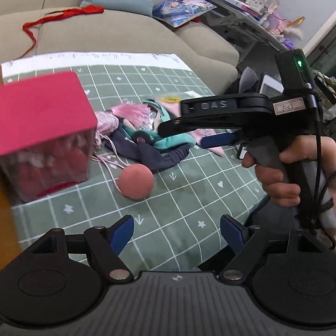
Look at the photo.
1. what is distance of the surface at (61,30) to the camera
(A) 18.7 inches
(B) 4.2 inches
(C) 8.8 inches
(A) 18.7 inches
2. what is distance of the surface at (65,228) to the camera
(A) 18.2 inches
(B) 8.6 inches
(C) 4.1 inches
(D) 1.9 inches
(B) 8.6 inches
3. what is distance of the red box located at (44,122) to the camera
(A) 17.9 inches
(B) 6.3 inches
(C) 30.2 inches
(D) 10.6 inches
(B) 6.3 inches
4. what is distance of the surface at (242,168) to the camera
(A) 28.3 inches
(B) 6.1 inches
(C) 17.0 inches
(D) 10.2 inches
(C) 17.0 inches
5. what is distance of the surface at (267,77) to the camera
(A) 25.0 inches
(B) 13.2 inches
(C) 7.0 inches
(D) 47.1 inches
(B) 13.2 inches
